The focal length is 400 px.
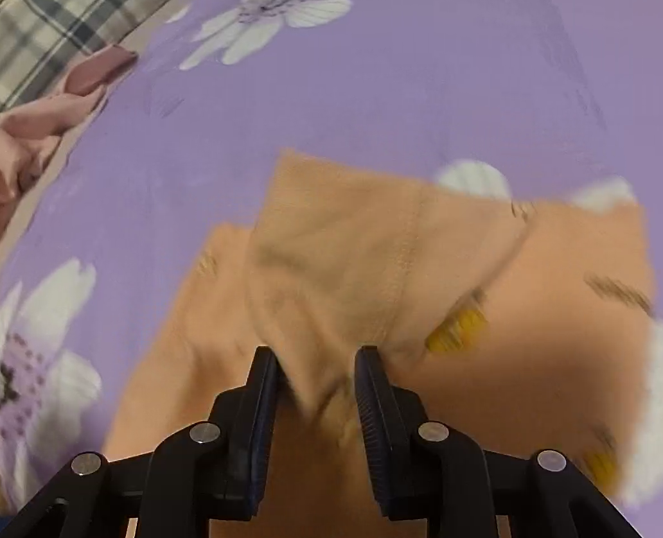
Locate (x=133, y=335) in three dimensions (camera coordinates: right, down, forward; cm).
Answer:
(-11.4, 3.9, 20.7)

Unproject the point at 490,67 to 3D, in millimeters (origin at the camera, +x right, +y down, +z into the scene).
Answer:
(106, -132, 223)

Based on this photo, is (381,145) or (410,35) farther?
(410,35)

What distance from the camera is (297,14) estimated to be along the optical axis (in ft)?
1.162

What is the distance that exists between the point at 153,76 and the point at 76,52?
11.33 inches

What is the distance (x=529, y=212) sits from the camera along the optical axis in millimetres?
133

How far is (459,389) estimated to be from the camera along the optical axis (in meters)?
0.115

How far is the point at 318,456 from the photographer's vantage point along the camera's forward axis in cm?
11.5

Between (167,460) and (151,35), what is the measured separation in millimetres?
644

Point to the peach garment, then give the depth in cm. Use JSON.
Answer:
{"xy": [367, 267], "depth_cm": 13.5}

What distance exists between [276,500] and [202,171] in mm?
222

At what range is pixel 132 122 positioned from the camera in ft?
1.162

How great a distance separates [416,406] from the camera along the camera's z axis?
0.088 metres

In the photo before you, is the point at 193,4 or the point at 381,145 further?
the point at 193,4

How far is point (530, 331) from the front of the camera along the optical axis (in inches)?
4.53

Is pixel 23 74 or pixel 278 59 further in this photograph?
pixel 23 74

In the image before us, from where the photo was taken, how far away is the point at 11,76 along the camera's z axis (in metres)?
0.443

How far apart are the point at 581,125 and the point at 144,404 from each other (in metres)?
0.253
